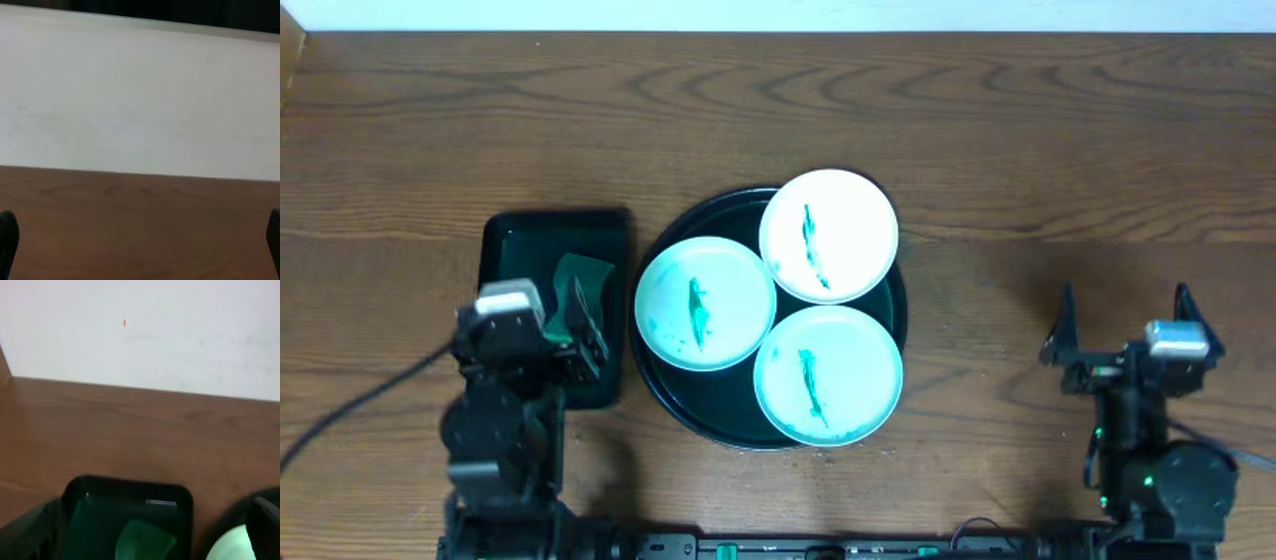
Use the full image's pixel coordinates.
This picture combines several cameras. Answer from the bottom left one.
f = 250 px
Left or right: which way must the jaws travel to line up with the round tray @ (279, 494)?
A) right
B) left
A
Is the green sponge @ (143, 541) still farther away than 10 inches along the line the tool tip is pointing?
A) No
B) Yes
A
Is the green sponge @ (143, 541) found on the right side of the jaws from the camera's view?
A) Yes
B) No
B
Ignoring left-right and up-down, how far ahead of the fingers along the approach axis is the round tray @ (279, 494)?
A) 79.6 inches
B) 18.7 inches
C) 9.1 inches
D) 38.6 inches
C
